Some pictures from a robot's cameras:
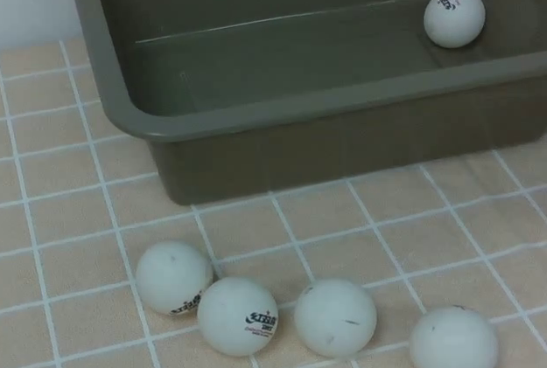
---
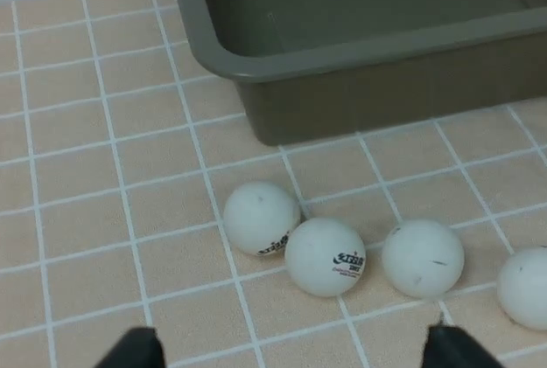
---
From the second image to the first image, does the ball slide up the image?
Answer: no
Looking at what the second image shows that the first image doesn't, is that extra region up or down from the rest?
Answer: down
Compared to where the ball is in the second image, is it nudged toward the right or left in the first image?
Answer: left
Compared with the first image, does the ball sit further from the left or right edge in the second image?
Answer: left
